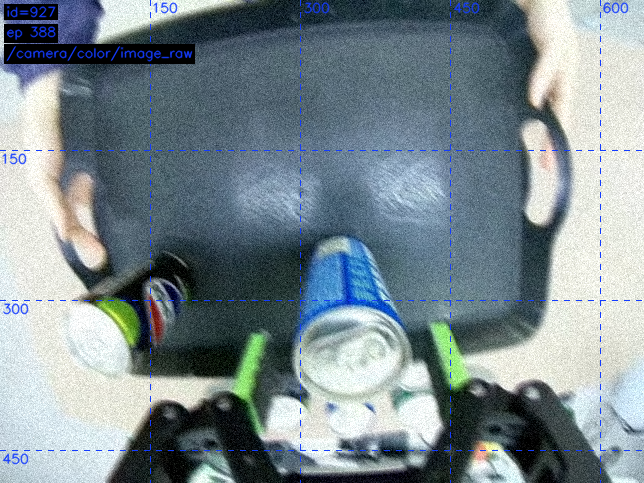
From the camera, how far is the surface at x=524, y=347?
0.497 metres.

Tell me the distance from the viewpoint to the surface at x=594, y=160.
0.423 metres.

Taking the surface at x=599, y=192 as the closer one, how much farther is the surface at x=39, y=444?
0.808 metres.

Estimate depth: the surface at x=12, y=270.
0.484 metres.

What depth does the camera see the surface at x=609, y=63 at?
0.383 metres.

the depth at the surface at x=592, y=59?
0.384 metres.

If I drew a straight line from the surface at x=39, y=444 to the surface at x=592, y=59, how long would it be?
2.397 metres.

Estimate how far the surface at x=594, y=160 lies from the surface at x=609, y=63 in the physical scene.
0.170 metres.

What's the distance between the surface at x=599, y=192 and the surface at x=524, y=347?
0.266 metres.

